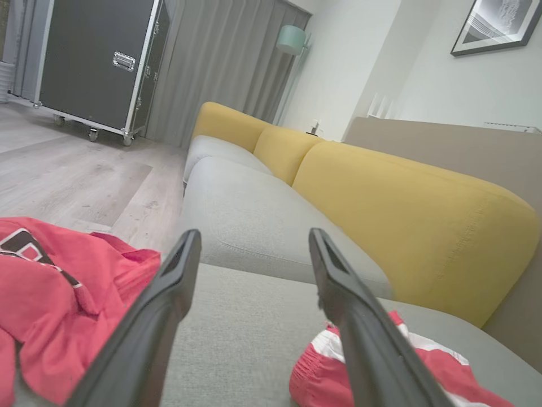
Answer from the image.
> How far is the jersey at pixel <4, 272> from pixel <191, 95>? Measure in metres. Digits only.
3.496
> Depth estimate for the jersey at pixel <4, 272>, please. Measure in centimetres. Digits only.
17.9
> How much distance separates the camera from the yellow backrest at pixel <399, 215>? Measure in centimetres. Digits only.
89.6
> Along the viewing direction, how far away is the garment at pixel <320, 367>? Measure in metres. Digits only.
0.208
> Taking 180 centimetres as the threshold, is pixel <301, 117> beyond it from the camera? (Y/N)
Y
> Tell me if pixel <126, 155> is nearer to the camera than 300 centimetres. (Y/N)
Y
